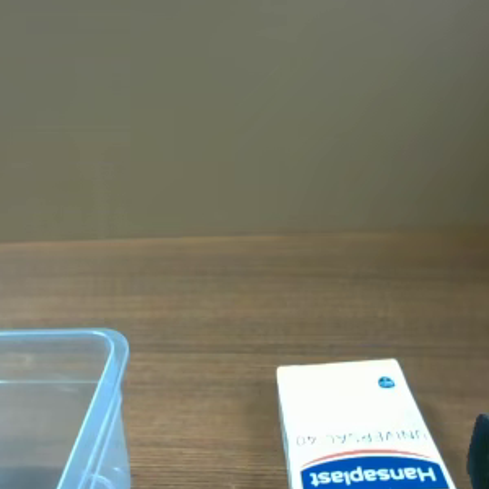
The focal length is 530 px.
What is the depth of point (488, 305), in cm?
47.0
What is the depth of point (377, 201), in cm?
61.3
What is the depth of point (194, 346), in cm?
44.3
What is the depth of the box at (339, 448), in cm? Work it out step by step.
Physical size ≈ 8.0 cm
Endpoints: (285, 455), (431, 437)
Size in the image = √((431 - 285)² + (455 - 437)²) = 147 px
Distance = focal length · physical size / size in the image = 530 · 8.0 / 147 = 28.8 cm
